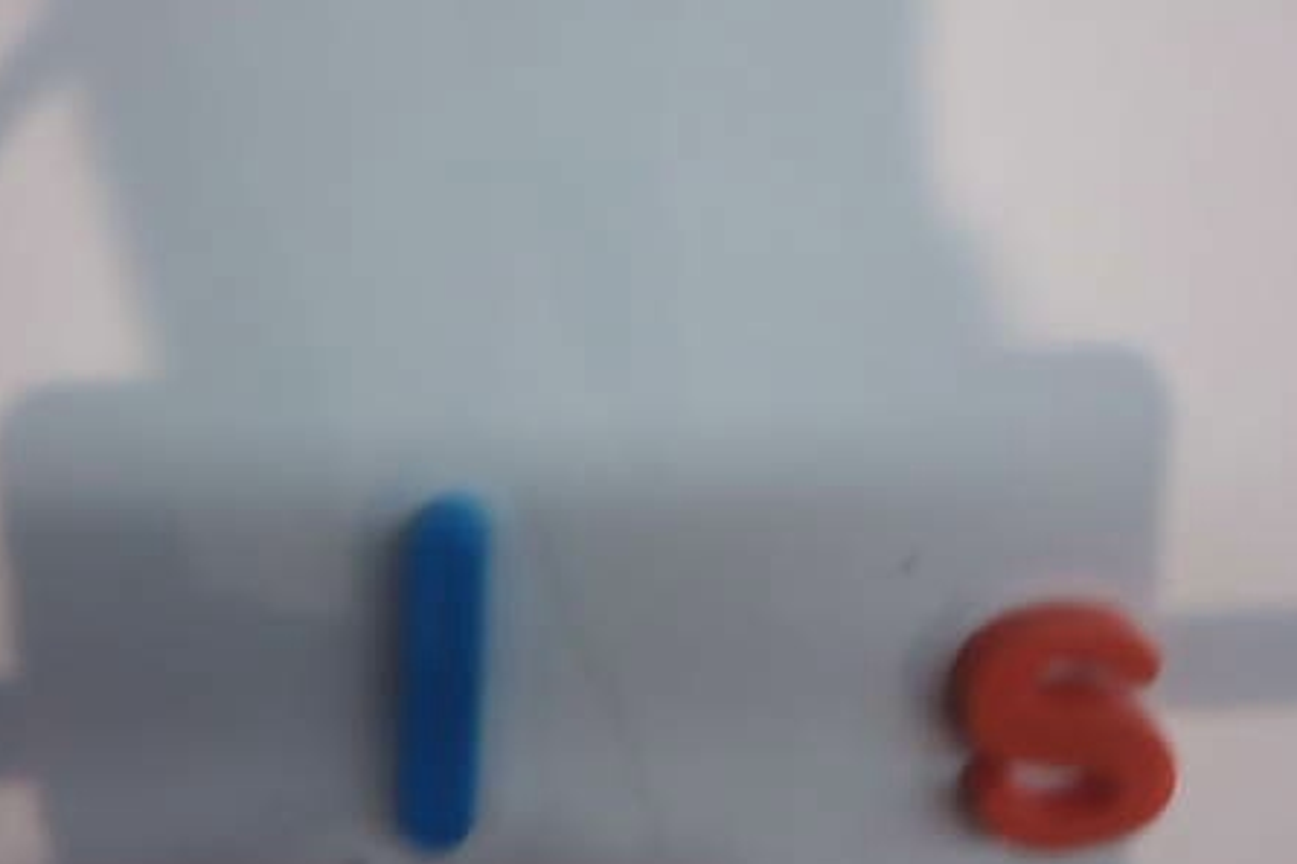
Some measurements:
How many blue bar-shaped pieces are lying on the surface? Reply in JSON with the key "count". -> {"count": 1}
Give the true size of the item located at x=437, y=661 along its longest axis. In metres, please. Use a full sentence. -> The actual length of the item located at x=437, y=661 is close to 0.034 m.
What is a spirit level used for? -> It is used to check whether a surface is perfectly horizontal or vertical.
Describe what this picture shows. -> A blurry close-up shows a straight blue piece and a red S-shaped piece on a pale surface, with a large grey shadow across it.
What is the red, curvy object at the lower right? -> A letter S
